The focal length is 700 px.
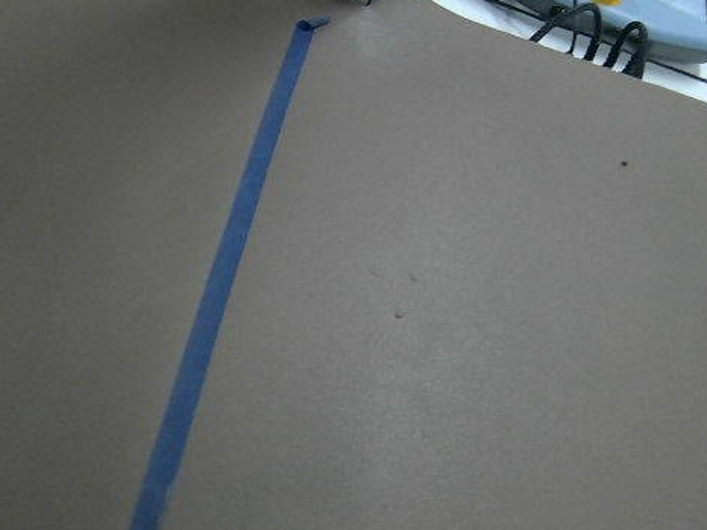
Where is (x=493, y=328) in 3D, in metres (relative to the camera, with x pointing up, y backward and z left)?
(-0.027, -0.306, -0.060)

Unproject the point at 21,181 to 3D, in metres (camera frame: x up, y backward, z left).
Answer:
(0.034, -0.275, 0.133)

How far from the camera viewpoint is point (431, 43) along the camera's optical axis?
0.400 meters

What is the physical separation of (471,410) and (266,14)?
23.2 cm

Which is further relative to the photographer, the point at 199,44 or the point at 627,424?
the point at 199,44

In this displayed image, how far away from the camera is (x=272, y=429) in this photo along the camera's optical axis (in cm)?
25.1

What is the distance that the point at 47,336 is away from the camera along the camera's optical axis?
0.244 m

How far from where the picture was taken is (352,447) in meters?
0.257

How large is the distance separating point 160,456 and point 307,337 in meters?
0.073

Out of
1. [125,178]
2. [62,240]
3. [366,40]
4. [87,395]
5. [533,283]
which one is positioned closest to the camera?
[87,395]

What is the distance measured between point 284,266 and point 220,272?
0.089 feet

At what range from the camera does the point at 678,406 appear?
31.3 cm

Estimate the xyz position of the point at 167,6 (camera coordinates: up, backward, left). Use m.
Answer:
(0.132, -0.354, 0.095)

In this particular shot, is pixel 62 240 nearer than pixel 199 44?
Yes

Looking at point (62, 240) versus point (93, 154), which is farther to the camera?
point (93, 154)

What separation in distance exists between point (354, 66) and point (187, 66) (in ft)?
0.289

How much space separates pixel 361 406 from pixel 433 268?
7.7 cm

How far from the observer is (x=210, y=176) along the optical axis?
11.97 inches

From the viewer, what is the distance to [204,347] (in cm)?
26.0

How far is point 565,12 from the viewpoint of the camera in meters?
0.580

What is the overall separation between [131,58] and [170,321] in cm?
14.1

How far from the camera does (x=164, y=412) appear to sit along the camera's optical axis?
24.3cm

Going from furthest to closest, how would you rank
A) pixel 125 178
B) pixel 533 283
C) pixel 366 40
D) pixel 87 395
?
pixel 366 40 > pixel 533 283 > pixel 125 178 > pixel 87 395
